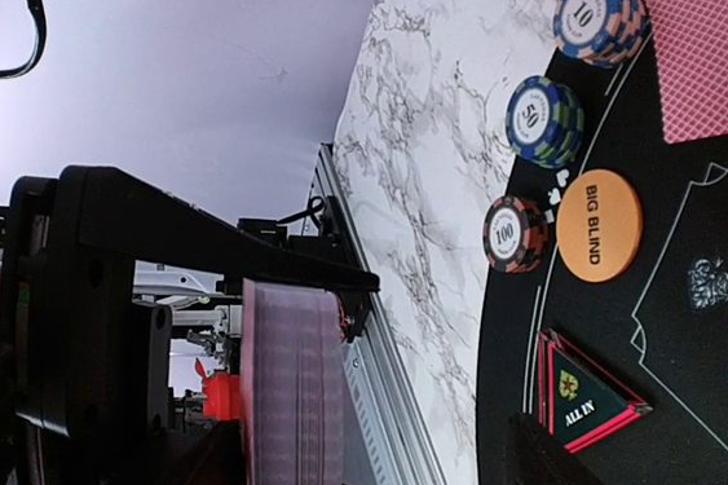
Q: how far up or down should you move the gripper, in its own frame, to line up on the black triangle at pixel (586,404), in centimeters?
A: Down by 6 centimeters.
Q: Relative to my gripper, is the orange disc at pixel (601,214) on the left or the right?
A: Right.
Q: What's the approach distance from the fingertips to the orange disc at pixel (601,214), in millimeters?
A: 95 millimeters.
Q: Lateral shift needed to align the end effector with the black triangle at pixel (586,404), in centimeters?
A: Right by 9 centimeters.
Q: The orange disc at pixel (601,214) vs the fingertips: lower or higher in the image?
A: Higher.
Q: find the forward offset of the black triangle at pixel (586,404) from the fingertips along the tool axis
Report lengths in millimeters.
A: 53 millimeters.
